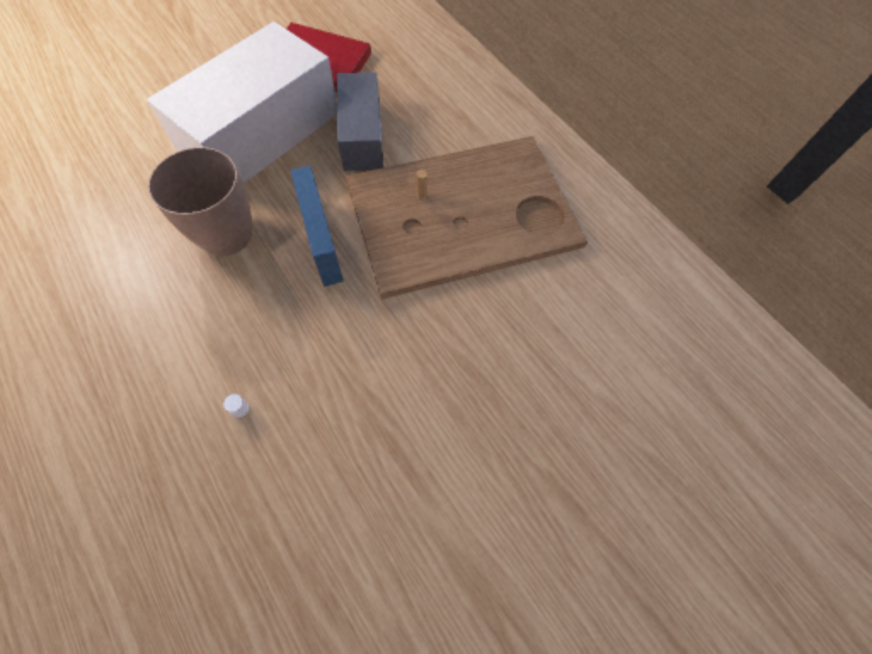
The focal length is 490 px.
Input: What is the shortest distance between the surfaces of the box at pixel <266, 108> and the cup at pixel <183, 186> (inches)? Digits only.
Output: 0.6
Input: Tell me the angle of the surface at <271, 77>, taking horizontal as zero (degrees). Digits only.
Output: 0
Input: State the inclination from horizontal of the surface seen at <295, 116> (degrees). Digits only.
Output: 90
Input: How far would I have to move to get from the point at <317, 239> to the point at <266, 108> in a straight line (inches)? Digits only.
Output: 6.4
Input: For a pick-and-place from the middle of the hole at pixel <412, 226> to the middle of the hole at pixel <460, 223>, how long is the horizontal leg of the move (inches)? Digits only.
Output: 2.0
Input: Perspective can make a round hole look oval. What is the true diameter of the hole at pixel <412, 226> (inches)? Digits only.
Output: 0.8
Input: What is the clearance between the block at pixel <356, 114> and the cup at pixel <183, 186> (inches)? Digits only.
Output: 4.2
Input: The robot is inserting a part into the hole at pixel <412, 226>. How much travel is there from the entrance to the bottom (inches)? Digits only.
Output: 0.2
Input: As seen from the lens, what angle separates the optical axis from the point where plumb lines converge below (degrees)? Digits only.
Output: 25
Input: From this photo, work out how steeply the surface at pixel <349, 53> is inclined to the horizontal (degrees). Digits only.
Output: 1
